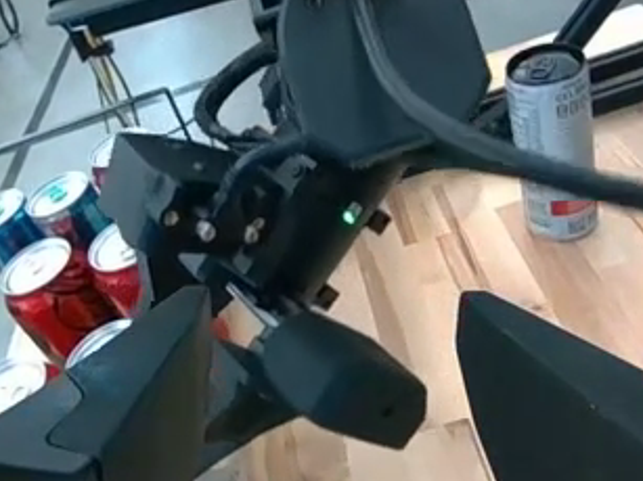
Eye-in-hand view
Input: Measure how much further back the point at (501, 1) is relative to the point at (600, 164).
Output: 215.8cm
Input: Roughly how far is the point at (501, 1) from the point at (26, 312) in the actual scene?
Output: 272.4cm
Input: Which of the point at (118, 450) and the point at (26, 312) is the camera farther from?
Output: the point at (26, 312)
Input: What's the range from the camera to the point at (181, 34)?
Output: 339.4cm
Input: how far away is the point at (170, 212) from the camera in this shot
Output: 22.9cm
